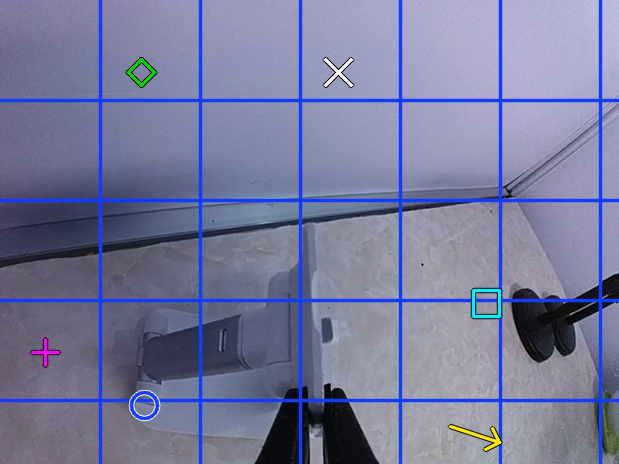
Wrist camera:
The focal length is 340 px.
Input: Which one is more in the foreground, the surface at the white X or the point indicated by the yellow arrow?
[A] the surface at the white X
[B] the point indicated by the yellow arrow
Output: A
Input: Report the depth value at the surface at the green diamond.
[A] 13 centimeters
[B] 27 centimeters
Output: A
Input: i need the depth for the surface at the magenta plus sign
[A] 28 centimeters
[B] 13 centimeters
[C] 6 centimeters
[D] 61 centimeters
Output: B
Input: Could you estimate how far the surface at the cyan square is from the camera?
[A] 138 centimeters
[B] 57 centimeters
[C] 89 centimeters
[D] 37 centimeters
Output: D
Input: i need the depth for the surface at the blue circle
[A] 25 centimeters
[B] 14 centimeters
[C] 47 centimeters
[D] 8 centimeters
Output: B
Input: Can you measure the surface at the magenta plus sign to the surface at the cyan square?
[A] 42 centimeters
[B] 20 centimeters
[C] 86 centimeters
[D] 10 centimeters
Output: A
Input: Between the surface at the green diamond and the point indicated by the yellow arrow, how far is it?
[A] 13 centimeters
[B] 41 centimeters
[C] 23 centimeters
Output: B
